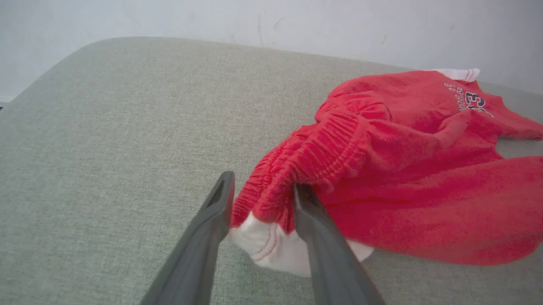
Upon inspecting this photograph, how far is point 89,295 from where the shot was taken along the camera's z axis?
0.371 ft

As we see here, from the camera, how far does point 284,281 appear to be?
0.405ft

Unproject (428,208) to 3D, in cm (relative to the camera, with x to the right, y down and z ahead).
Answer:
(10.7, 4.1, 14.0)

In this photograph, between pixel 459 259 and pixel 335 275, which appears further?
pixel 459 259

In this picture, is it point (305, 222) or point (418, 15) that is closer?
point (305, 222)

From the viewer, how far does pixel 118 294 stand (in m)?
0.114

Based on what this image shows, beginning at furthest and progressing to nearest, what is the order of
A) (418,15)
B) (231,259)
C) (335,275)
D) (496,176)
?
(418,15) → (496,176) → (231,259) → (335,275)

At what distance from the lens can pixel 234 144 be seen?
0.182 metres

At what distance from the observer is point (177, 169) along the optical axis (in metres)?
0.163

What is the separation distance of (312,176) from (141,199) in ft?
0.410

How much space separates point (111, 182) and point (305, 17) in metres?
0.441

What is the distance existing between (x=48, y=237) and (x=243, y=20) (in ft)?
1.500

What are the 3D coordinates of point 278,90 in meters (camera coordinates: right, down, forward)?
(0.008, -0.066, 0.241)

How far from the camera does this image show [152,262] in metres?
0.124

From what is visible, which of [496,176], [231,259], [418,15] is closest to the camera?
[231,259]

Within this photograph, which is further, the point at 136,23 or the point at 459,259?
the point at 136,23

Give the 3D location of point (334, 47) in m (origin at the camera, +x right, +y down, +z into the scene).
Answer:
(0.143, -0.226, 0.469)

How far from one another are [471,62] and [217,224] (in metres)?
0.665

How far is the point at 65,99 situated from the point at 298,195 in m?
0.274

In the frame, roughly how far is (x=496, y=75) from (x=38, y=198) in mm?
827

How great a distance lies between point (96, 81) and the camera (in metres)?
0.238

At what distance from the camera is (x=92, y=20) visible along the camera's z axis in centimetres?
45.2

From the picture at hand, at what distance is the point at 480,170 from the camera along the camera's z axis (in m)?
0.164
